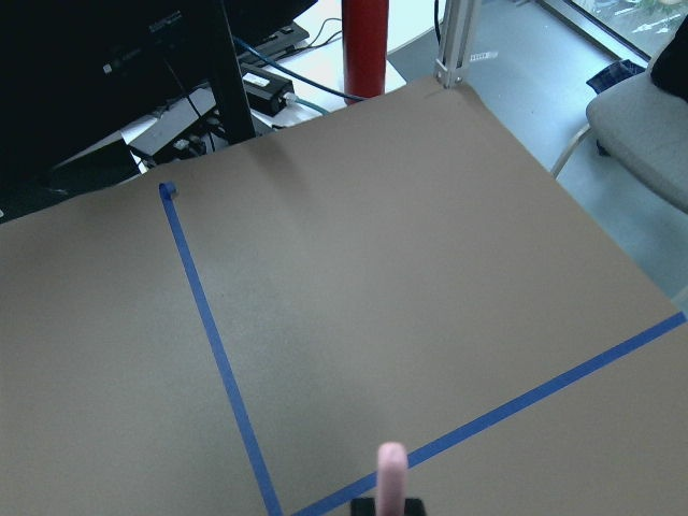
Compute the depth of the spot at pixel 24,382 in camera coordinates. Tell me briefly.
It's 43.6 cm away.
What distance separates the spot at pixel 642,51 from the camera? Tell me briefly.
The camera is 188.2 cm from the spot at pixel 642,51.
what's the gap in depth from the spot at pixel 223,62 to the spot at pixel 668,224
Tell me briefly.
The spot at pixel 668,224 is farther by 100.4 cm.
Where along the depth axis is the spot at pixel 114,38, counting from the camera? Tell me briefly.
Roughly 50.2 cm.
